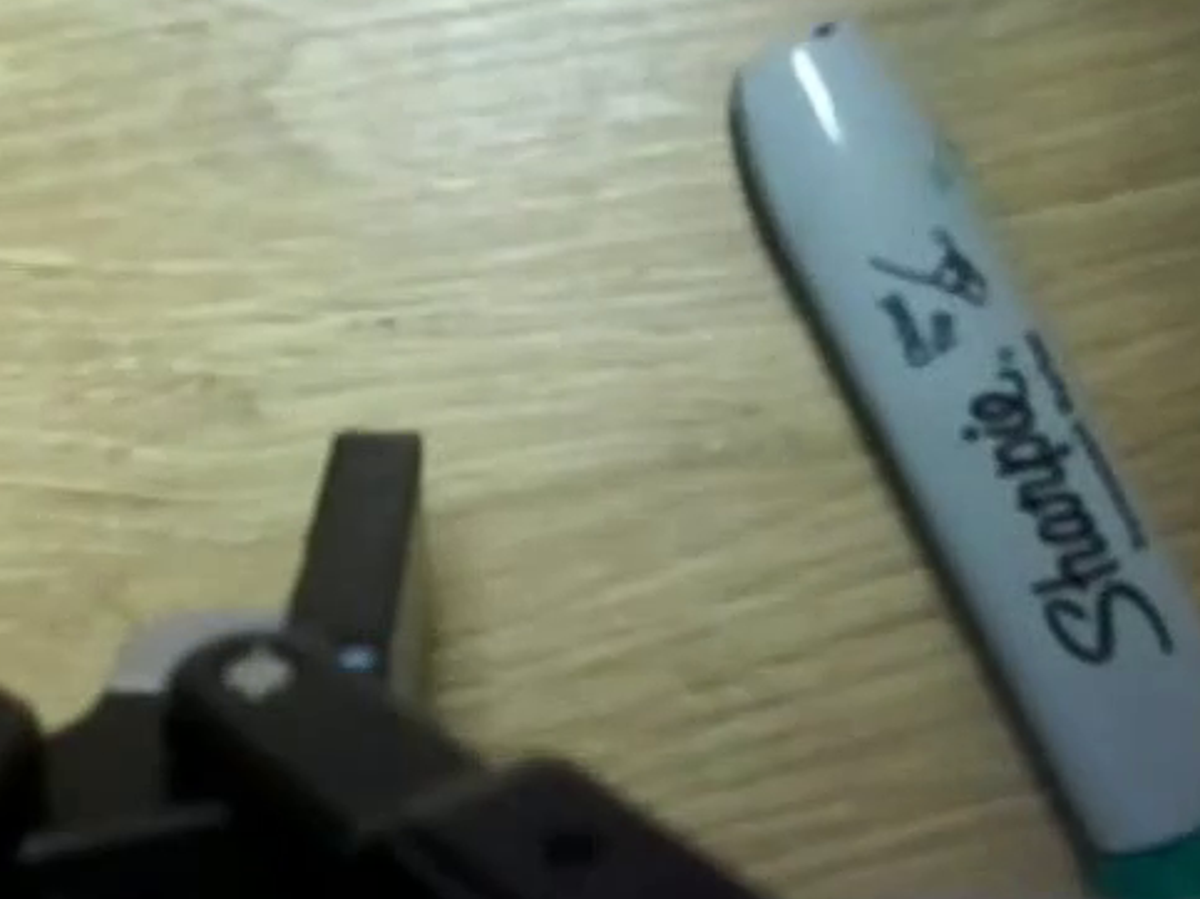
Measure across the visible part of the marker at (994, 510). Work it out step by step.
Physical span ≈ 2.1 cm
Opposite edges: (922, 551), (1104, 450)
Span in the image = √((1104 − 922)² + (551 − 450)²) = 208 px
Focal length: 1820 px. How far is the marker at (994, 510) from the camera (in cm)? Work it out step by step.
Distance from the camera = focal length × physical span ÷ span in the image = 1820 × 2.1 ÷ 208 = 18.4 cm
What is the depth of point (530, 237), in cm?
20.2
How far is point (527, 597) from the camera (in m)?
0.205
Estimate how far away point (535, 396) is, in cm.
20.3
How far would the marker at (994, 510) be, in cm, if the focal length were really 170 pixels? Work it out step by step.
Distance from the camera = focal length × physical span ÷ span in the image = 170 × 2.1 ÷ 208 = 1.7 cm
